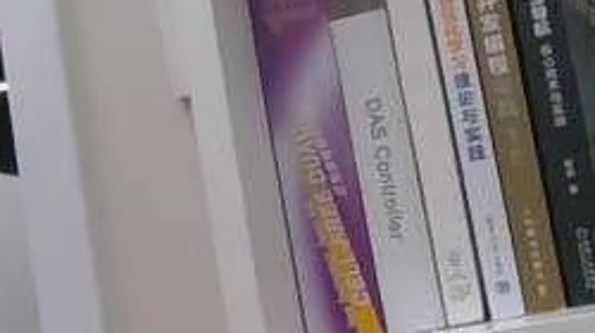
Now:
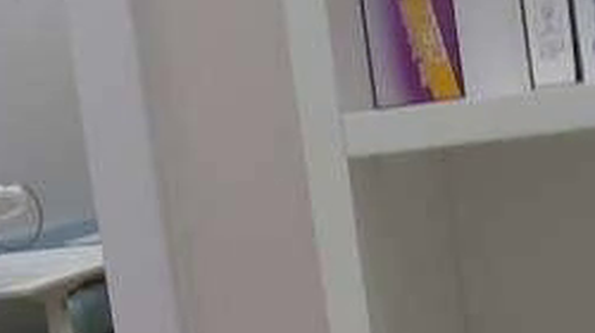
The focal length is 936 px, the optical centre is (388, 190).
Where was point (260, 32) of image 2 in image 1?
[211, 260]
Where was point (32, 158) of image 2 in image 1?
out of view
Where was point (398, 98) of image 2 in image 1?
out of view
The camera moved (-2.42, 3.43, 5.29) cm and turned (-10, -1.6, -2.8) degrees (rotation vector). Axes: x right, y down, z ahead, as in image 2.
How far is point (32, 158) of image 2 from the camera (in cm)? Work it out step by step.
Match in image 1: out of view, so can't triangulate
Depth: about 524.3 cm
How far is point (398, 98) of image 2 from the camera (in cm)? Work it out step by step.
Match in image 1: out of view, so can't triangulate
Depth: about 44.2 cm
